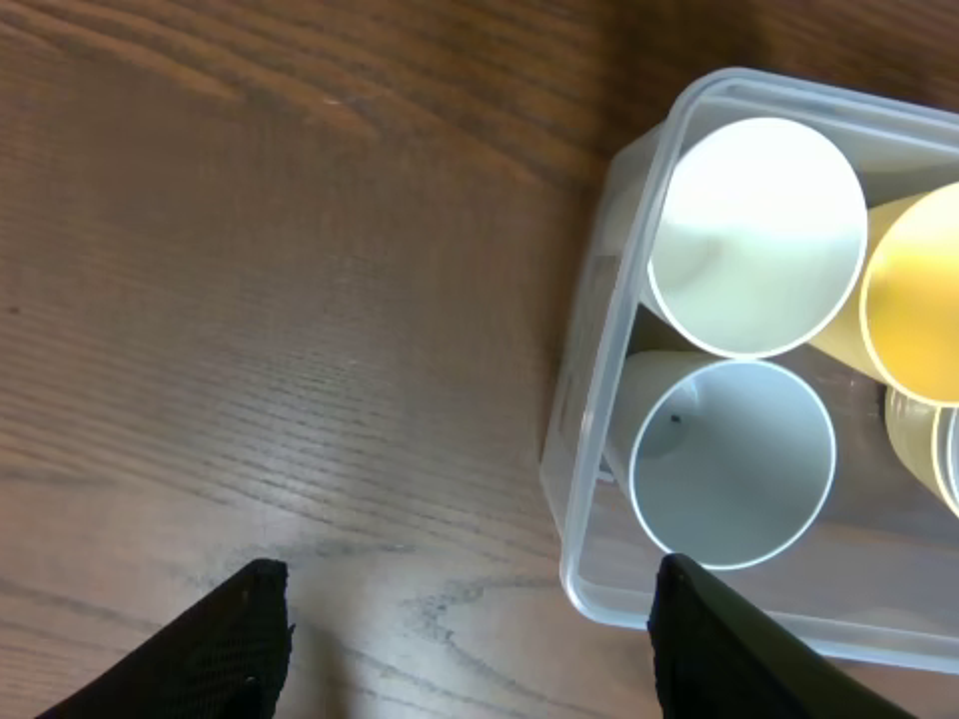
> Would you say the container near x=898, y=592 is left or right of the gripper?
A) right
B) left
A
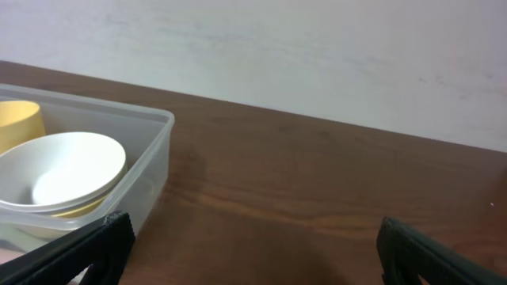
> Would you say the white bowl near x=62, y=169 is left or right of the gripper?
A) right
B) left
B
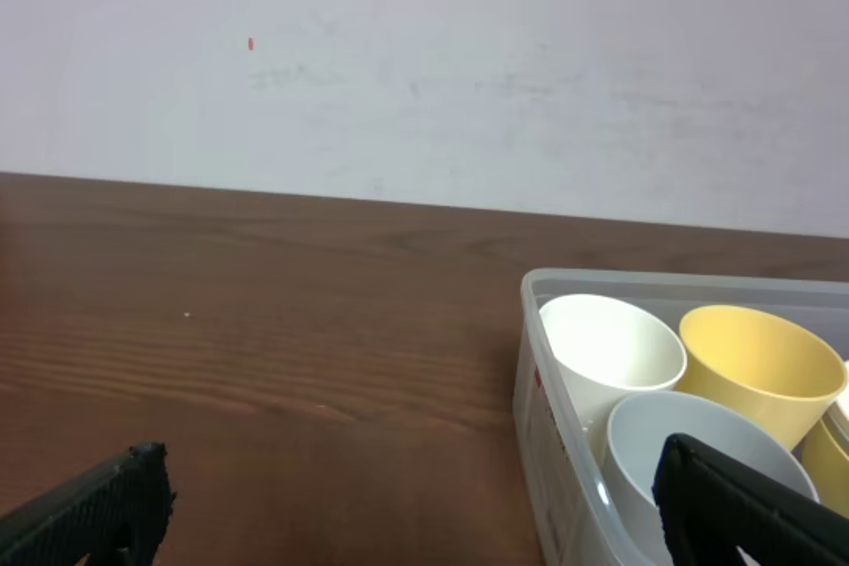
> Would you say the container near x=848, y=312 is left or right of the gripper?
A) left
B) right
B
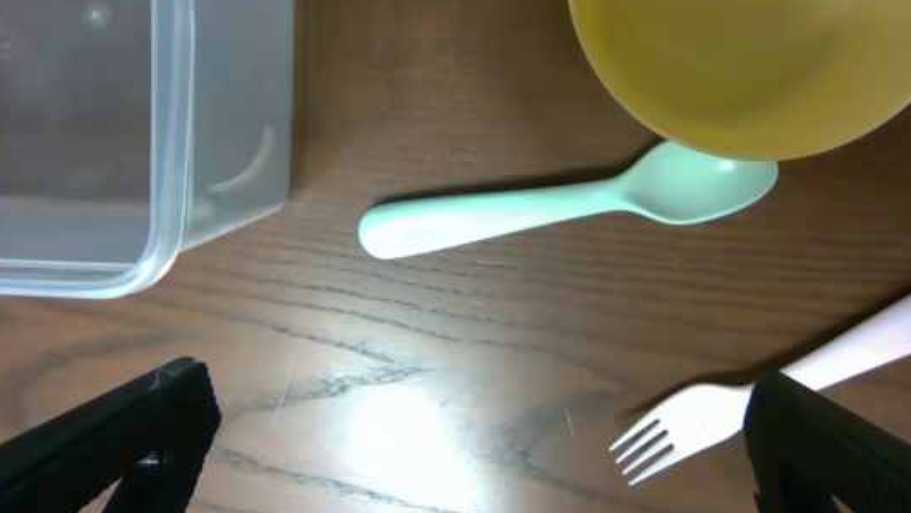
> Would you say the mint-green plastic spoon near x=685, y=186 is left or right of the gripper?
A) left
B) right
B
